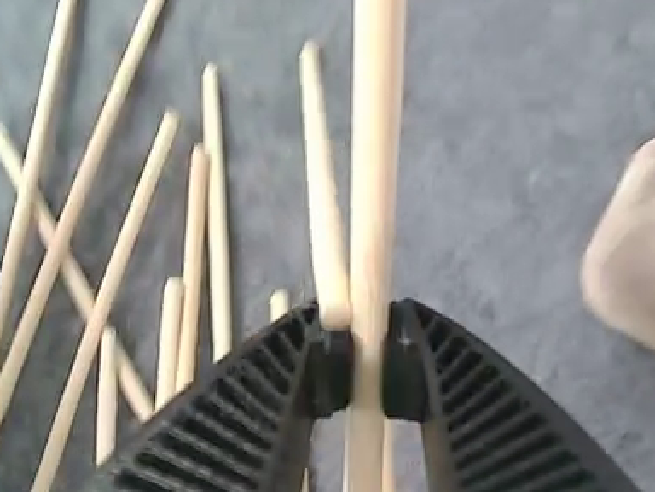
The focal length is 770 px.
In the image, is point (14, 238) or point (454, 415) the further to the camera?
point (14, 238)

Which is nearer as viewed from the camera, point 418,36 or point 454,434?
point 454,434

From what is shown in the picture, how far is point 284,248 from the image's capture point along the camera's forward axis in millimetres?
279

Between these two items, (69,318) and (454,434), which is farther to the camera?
(69,318)

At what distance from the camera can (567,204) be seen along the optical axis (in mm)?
266

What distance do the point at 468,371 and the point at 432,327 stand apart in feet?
0.035

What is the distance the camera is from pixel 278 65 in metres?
0.291

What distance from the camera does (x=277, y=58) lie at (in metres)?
0.292

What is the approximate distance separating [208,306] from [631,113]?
0.549 ft

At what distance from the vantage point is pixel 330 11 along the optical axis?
0.292 m

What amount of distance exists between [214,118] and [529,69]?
0.388ft

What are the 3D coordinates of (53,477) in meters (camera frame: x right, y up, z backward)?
(-0.089, -0.076, -0.276)

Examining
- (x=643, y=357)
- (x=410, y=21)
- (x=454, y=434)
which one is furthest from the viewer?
(x=410, y=21)

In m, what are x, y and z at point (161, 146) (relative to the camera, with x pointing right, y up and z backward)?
(-0.060, 0.037, -0.292)

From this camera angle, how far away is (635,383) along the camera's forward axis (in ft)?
0.830

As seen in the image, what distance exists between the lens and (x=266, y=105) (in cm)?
28.9

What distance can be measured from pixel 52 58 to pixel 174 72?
47 mm

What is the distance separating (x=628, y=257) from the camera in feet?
0.714

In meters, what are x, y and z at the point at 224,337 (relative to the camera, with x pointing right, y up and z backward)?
(-0.035, -0.031, -0.273)

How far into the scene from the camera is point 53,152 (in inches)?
11.72

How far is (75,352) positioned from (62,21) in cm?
12.4

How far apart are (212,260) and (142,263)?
1.02 inches

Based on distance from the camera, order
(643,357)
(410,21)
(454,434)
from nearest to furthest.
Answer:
(454,434) < (643,357) < (410,21)
